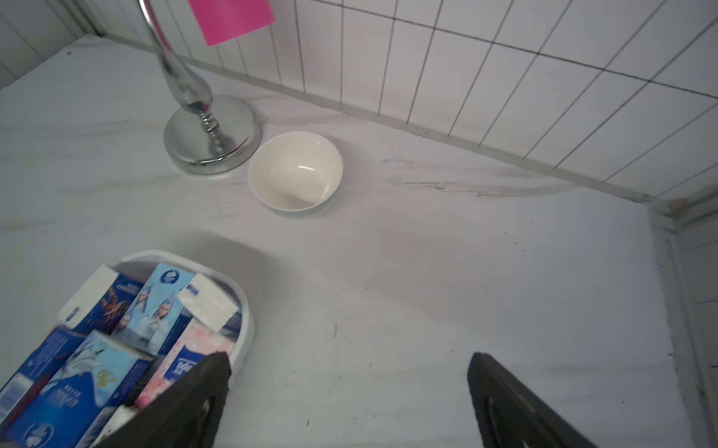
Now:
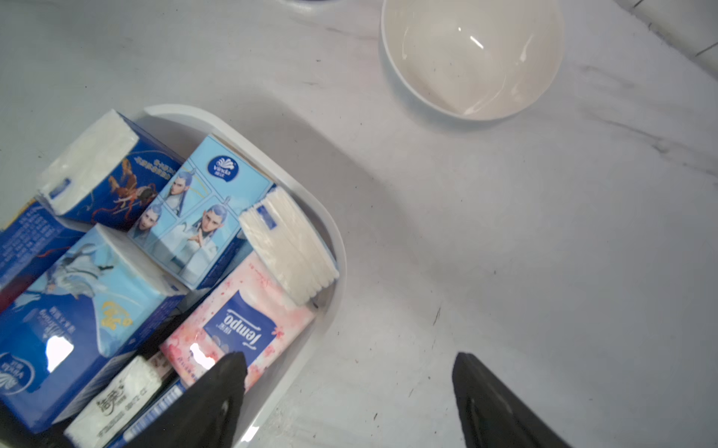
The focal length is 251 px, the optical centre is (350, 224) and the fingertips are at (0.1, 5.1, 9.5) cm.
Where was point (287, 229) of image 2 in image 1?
[205, 293]
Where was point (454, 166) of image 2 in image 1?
[322, 235]
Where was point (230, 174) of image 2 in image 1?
[174, 279]
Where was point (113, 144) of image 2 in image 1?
[103, 281]
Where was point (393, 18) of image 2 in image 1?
[257, 171]
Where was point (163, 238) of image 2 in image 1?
[135, 328]
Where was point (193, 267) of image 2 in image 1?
[154, 339]
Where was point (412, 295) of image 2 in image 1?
[315, 322]
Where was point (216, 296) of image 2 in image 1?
[170, 353]
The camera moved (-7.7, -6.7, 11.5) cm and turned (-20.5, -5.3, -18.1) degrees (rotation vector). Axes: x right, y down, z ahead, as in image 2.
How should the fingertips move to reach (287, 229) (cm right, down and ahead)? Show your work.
Same point in image 1: (205, 293)
Lens distortion: small, but non-square pixels can throw off triangulation
Depth by eye ~ 12.1 cm
Right of the camera = (x - centre x) * depth / focal length = (287 - 350) * 12.1 / 251 = -3.0 cm
Down from the camera = (y - centre y) * depth / focal length = (229 - 224) * 12.1 / 251 = 0.2 cm
Offset = (right, down, depth) - fingertips = (-3.0, 0.2, 12.1) - (0.1, 5.1, 9.5) = (-3.1, -4.9, 2.6) cm
If I closed now, would that point be between the fingertips? no
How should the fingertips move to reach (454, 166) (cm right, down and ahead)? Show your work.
Same point in image 1: (322, 235)
Lens distortion: small
With the camera's turn undone = (322, 235) rotated by (20.5, 5.3, 18.1) degrees = (357, 138)
Parallax in x = 357 - 454 = -97 px
Pixels from centre = 357 - 350 = 7 px
Depth = (focal length * move right - pixels from centre * move ahead) / parallax = (251 * (-7.7) - 7 * 11.5) / (-97) = (-1932.7 - 80.5) / (-97) = -2013.2 / (-97) = 20.8 cm
Right of the camera ~ 8.6 cm
Down from the camera ~ -4.4 cm
Offset = (right, down, depth) - fingertips = (8.6, -4.4, 20.8) - (0.1, 5.1, 9.5) = (8.5, -9.5, 11.3) cm
If I closed now, would that point be between the fingertips? no
